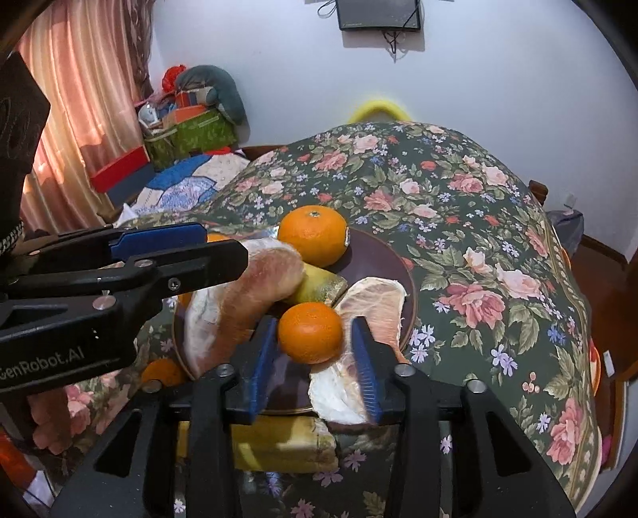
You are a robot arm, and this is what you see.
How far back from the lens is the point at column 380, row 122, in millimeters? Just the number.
465
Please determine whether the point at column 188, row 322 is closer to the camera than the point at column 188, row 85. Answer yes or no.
Yes
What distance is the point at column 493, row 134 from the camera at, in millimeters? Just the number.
870
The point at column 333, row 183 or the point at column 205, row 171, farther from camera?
point at column 205, row 171
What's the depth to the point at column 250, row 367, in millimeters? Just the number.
78
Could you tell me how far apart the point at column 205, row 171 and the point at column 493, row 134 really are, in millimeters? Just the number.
1378
